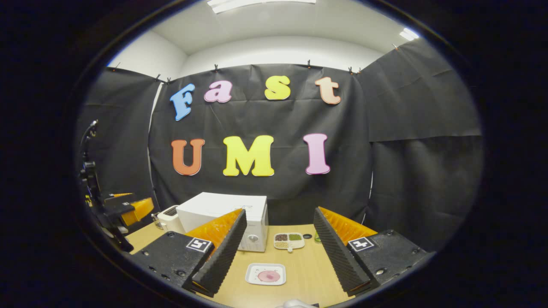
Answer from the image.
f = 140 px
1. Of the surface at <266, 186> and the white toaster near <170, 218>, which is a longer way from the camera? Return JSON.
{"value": "surface at <266, 186>"}
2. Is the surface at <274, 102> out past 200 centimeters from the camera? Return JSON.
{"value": false}
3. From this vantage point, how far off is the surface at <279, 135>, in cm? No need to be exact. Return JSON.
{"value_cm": 92}
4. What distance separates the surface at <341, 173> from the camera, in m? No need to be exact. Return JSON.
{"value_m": 0.89}
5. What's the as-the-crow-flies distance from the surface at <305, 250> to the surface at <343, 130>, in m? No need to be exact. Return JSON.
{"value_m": 0.89}
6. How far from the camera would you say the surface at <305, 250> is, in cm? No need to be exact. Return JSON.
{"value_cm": 50}
